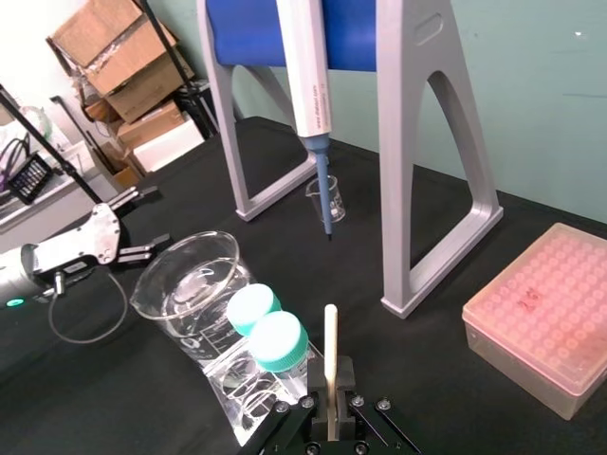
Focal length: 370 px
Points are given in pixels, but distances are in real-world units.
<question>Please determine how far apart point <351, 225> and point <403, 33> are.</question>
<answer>Roughly 268 millimetres in a straight line.</answer>
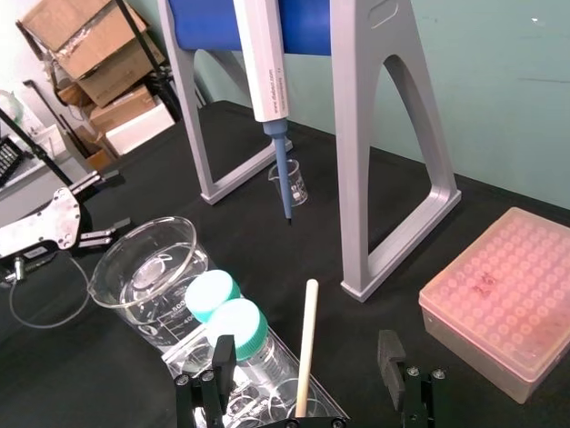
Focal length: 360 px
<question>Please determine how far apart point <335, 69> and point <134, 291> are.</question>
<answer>Roughly 235 millimetres in a straight line.</answer>
